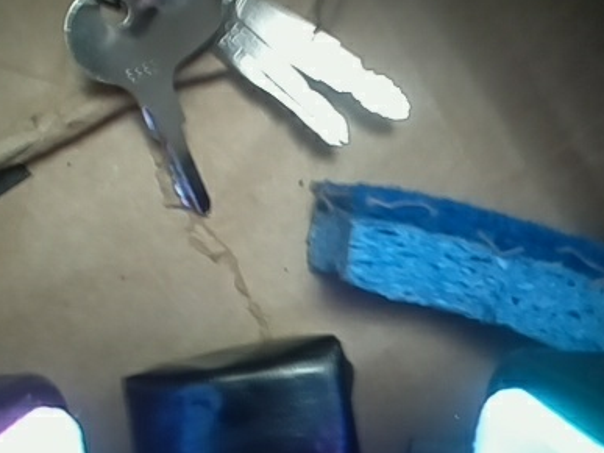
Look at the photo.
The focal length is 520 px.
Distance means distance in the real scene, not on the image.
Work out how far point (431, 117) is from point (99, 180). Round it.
Point (431, 117) and point (99, 180) sit about 8 cm from each other.
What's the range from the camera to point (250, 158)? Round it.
Point (250, 158) has a depth from the camera of 11 cm.
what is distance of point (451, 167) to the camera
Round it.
Point (451, 167) lies at roughly 12 cm from the camera.
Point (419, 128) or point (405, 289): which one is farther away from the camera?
Depth comparison of point (419, 128) and point (405, 289): the farther is point (419, 128).
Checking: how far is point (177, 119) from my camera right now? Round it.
From the viewpoint of this photo, point (177, 119) is 10 cm away.
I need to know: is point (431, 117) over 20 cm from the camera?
No.
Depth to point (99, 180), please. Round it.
In camera coordinates, point (99, 180) has a depth of 11 cm.
